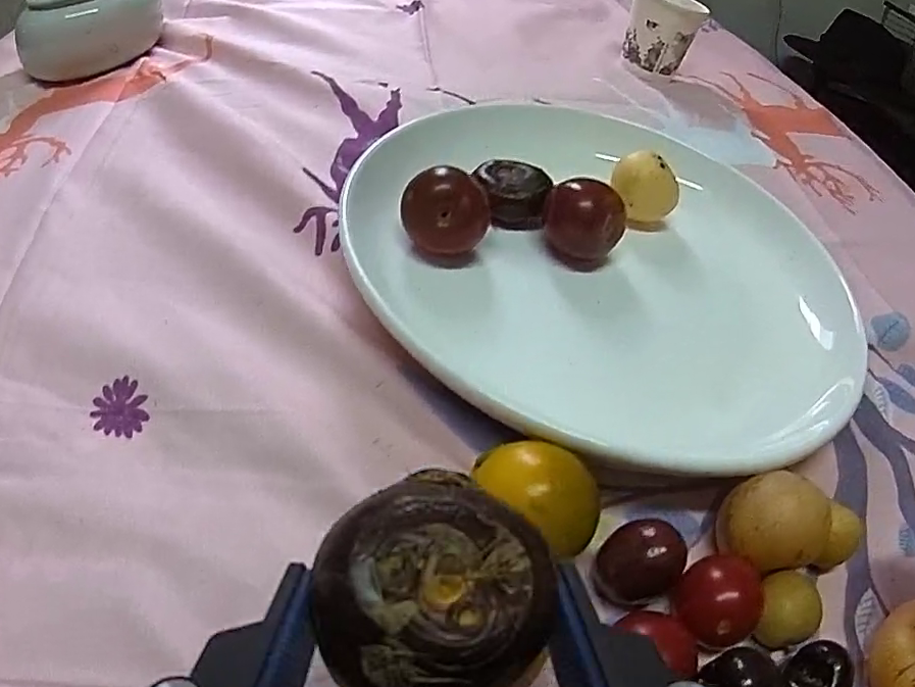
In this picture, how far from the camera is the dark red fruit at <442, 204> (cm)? The depth is 25.5cm.
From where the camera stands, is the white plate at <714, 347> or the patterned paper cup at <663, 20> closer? It looks like the white plate is nearer.
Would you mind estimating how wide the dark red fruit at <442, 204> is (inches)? About 1.5in across.
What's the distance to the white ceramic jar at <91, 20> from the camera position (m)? Its depth is about 0.378m.
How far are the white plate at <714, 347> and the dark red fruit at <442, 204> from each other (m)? Roughly 0.138m.
